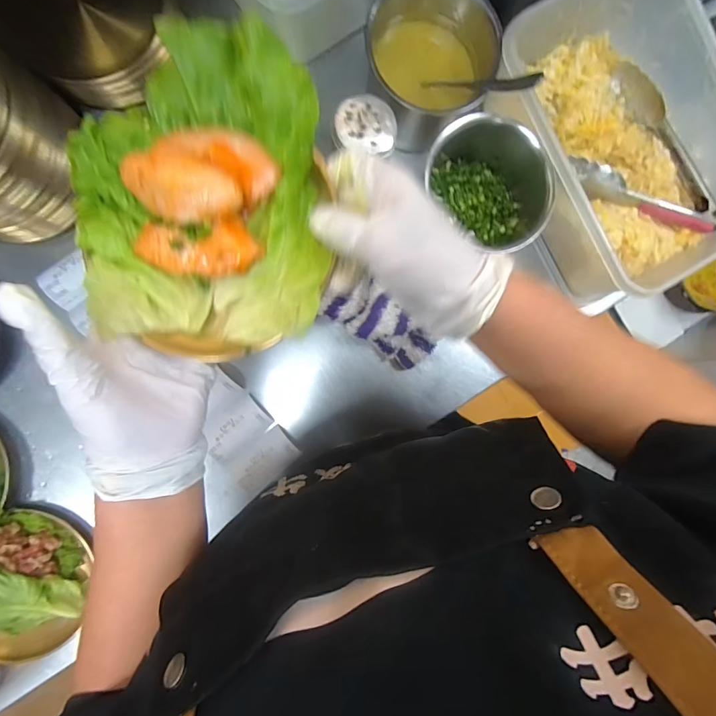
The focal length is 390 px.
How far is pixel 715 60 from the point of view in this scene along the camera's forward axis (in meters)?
0.42

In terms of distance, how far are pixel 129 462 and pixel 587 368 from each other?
290 millimetres

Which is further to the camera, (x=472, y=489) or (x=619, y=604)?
(x=472, y=489)

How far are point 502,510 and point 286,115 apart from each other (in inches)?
10.37

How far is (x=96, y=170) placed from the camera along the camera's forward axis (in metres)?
0.26

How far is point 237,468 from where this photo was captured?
461 millimetres

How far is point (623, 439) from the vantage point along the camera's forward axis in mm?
256

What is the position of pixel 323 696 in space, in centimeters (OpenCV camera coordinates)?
(-1.4, 13.7, 15.4)

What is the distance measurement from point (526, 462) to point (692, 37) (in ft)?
1.75

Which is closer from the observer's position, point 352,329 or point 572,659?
point 572,659

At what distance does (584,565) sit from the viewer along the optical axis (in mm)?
150

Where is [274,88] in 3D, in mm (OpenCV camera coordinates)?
(-51, -165, 251)

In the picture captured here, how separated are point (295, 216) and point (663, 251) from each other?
440mm

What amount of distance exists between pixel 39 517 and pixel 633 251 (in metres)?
0.72

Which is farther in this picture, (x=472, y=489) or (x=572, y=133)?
(x=572, y=133)

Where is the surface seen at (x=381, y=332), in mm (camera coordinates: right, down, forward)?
(27, -27, 448)

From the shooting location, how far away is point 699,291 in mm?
1287

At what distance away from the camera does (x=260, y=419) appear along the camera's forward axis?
0.46m

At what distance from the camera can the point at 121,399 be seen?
0.24 metres

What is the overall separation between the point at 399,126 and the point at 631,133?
269 mm

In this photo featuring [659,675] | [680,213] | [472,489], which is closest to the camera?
[659,675]

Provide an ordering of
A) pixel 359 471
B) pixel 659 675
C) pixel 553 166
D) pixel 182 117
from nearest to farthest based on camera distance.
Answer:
pixel 659 675, pixel 359 471, pixel 182 117, pixel 553 166

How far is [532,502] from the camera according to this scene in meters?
0.17
